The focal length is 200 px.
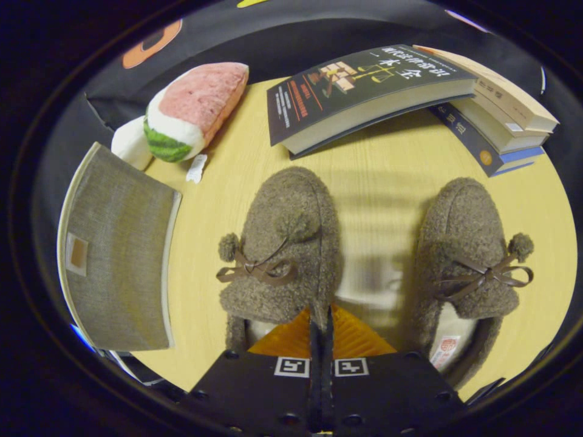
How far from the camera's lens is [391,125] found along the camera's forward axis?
0.218 metres

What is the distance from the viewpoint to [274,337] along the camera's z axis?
0.297 feet

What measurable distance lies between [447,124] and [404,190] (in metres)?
0.176

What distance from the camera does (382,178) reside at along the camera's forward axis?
0.188 m

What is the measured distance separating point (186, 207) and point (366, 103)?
264 millimetres

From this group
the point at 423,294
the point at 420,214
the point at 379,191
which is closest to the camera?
the point at 423,294

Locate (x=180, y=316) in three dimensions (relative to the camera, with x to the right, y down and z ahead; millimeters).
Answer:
(-148, 136, 185)

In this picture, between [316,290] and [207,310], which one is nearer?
[316,290]

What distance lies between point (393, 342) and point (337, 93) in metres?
0.291

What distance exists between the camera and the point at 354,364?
5.4 centimetres

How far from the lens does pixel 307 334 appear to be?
9.4 centimetres

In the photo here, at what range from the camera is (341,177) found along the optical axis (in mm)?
201

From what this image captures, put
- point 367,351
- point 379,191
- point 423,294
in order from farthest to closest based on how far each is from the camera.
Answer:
1. point 379,191
2. point 423,294
3. point 367,351

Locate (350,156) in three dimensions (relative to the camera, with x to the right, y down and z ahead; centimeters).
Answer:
(6.6, -8.3, 21.0)

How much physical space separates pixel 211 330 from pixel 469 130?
16.78 inches

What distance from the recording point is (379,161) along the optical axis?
19.8 cm

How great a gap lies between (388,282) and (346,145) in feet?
0.603

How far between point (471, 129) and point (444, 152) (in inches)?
2.42

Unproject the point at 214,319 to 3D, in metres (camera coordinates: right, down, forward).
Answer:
(-0.089, 0.122, 0.172)

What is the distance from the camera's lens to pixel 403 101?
142 millimetres

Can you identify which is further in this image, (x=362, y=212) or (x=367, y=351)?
(x=362, y=212)

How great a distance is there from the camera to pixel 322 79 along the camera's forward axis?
19.1 cm

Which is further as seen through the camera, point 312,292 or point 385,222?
point 385,222
